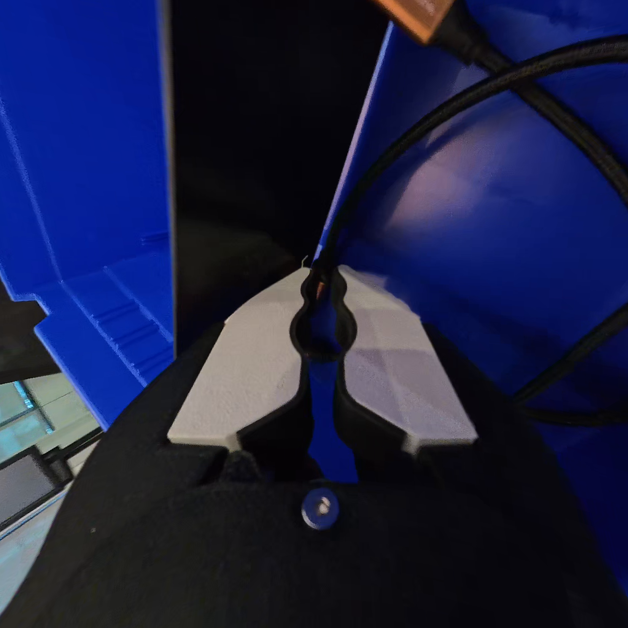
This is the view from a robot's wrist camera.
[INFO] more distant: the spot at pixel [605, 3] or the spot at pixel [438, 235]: the spot at pixel [438, 235]
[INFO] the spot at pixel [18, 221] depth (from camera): 6.7 inches
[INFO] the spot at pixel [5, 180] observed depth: 6.2 inches
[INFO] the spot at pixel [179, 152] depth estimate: 2.6 inches
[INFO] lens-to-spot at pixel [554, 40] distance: 2.8 inches
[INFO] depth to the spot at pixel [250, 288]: 5.0 inches
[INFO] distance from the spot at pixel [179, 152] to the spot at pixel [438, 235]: 3.6 inches
